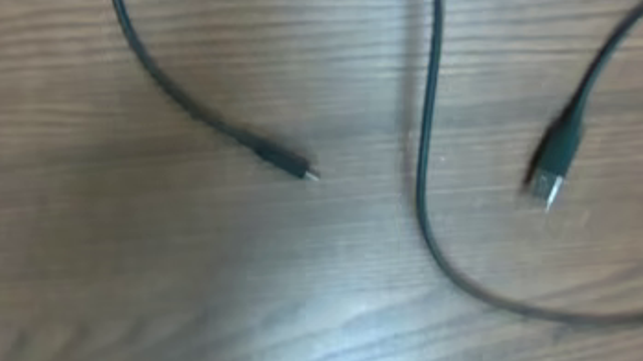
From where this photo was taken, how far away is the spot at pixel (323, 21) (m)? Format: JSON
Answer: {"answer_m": 0.268}
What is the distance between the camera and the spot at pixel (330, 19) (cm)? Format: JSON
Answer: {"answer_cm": 26.8}
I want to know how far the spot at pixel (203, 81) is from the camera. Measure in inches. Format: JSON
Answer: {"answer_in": 10.7}
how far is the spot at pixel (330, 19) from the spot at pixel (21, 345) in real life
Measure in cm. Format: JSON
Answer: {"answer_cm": 22.6}
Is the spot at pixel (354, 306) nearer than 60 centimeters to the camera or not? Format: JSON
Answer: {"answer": true}
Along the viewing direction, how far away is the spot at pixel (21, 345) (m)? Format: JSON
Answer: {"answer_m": 0.302}
